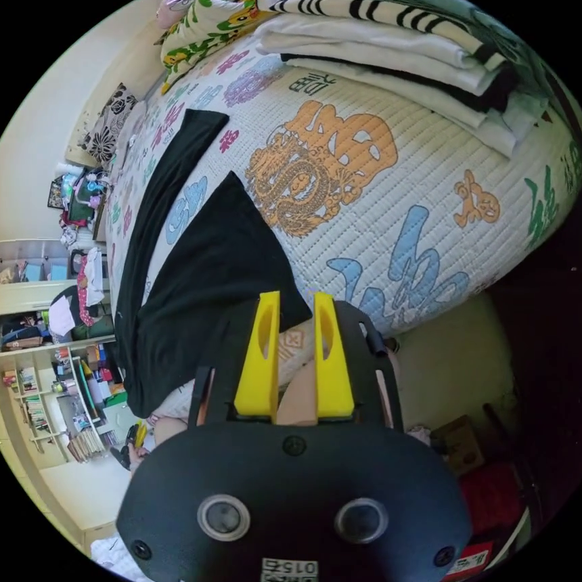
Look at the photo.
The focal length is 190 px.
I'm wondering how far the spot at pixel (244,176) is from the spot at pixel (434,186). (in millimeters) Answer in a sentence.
The spot at pixel (244,176) lies at a distance from the spot at pixel (434,186) of about 232 mm.

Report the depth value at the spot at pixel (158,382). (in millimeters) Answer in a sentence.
In this image, the depth of the spot at pixel (158,382) is roughly 426 mm.

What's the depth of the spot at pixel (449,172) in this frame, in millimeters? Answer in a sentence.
The spot at pixel (449,172) lies at roughly 122 mm from the camera.

